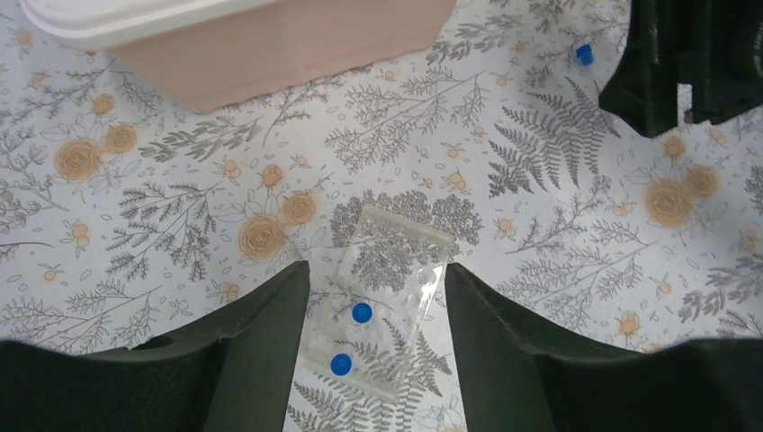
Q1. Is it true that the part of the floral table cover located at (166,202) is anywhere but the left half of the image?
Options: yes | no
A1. no

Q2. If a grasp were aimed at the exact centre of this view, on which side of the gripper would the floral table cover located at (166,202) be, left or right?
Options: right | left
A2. left

